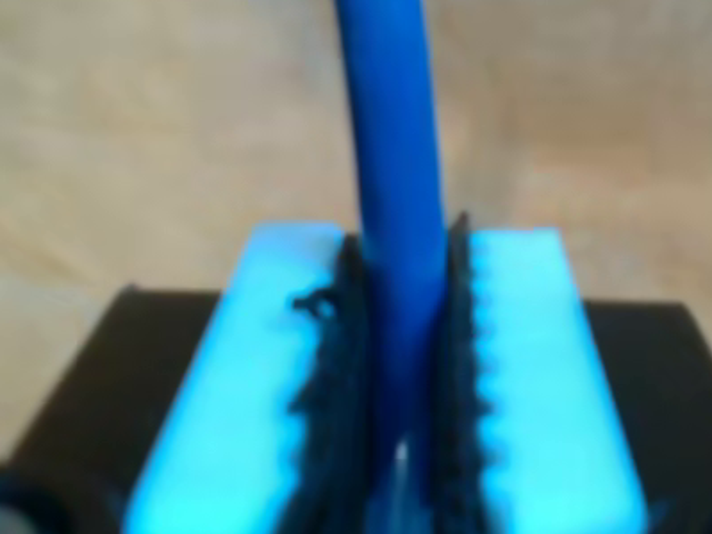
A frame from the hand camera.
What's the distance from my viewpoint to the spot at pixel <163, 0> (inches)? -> 10.9in
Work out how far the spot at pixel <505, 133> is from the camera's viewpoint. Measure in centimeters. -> 28.1cm
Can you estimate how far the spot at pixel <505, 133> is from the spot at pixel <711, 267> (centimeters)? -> 7.0cm
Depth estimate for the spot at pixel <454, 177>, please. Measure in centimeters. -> 29.1cm
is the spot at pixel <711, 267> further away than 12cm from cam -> Yes
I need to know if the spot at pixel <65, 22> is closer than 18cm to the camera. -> No
